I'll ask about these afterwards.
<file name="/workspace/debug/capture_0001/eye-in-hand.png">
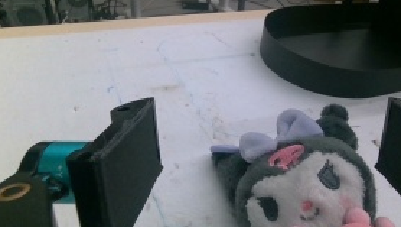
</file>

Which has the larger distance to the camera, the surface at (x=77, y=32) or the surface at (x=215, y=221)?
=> Of the surface at (x=77, y=32) and the surface at (x=215, y=221), the more distant from the viewpoint is the surface at (x=77, y=32).
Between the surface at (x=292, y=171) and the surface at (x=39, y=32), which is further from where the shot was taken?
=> As for the surface at (x=39, y=32) and the surface at (x=292, y=171), the farther away is the surface at (x=39, y=32).
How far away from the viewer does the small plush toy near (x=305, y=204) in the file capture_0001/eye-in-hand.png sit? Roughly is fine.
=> The scene depth at the small plush toy near (x=305, y=204) in the file capture_0001/eye-in-hand.png is 13 centimeters.
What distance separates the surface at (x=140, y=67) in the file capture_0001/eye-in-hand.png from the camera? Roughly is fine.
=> The z-distance from the camera to the surface at (x=140, y=67) in the file capture_0001/eye-in-hand.png is 30 centimeters.
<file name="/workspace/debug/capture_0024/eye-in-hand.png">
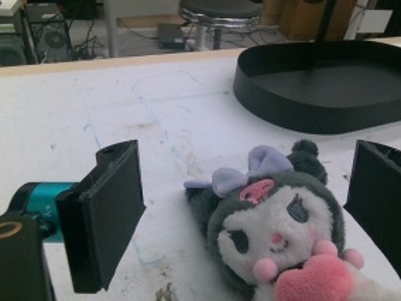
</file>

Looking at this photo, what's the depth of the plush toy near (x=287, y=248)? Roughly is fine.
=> From the look of it, the plush toy near (x=287, y=248) is 13 centimeters from the camera.
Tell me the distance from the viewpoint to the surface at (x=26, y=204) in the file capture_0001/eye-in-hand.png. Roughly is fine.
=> The surface at (x=26, y=204) in the file capture_0001/eye-in-hand.png appears at a camera distance of 6 centimeters.
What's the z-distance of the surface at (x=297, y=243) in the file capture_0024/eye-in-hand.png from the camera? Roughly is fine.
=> The z-distance from the camera to the surface at (x=297, y=243) in the file capture_0024/eye-in-hand.png is 13 centimeters.
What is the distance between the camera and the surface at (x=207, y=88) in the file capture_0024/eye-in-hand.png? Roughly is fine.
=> From the lens, the surface at (x=207, y=88) in the file capture_0024/eye-in-hand.png is about 34 centimeters away.
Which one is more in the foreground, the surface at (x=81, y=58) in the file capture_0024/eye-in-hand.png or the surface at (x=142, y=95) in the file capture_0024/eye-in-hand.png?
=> The surface at (x=81, y=58) in the file capture_0024/eye-in-hand.png and the surface at (x=142, y=95) in the file capture_0024/eye-in-hand.png differ in depth, and the closer of them is the surface at (x=142, y=95) in the file capture_0024/eye-in-hand.png.
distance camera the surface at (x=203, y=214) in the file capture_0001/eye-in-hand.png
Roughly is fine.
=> The depth of the surface at (x=203, y=214) in the file capture_0001/eye-in-hand.png is 18 centimeters.
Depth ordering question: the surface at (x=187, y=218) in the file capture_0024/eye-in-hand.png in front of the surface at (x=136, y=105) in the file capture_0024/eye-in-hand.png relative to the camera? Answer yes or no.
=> Yes
